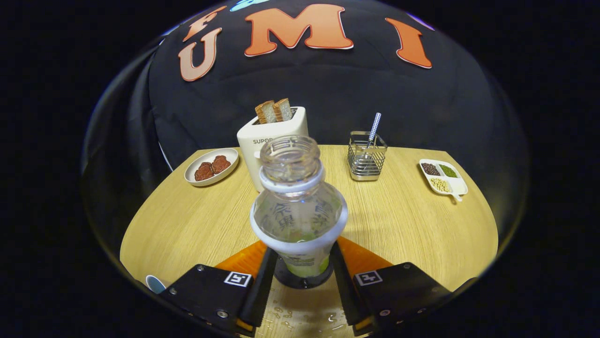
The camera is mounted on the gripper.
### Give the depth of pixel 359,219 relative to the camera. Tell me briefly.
From where the picture was taken, pixel 359,219 is about 25.4 centimetres away.

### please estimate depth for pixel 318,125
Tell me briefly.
The camera is separated from pixel 318,125 by 48.7 centimetres.

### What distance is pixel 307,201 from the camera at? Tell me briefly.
From the lens, pixel 307,201 is about 8.1 centimetres away.

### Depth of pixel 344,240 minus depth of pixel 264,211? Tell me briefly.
The front-to-back separation from pixel 264,211 back to pixel 344,240 is 4.0 centimetres.

